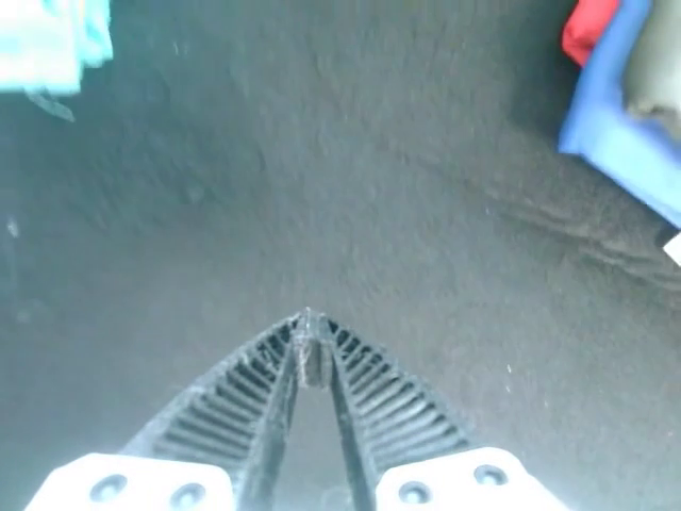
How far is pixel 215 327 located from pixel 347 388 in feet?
0.382

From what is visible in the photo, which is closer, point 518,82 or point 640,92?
point 640,92

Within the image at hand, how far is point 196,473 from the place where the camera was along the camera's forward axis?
0.245 ft

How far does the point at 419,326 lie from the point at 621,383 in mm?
100

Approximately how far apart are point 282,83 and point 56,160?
0.098m

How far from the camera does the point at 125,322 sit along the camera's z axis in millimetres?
196

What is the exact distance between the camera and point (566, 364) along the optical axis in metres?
0.222

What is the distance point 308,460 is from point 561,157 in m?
0.179

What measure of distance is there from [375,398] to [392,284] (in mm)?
118

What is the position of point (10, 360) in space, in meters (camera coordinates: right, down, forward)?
(-0.136, 0.041, 0.189)

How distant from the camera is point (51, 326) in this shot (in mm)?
192

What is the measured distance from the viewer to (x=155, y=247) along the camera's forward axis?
0.200m

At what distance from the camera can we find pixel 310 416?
20.4 centimetres

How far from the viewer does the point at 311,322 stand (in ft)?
0.410

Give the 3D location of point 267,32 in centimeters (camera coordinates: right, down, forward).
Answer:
(-3.9, -9.9, 21.3)

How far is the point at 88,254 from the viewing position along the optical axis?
19.6 centimetres

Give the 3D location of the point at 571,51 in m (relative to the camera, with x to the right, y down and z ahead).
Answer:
(0.101, -0.096, 0.226)

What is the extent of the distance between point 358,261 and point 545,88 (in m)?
0.123

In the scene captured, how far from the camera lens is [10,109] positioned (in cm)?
19.5
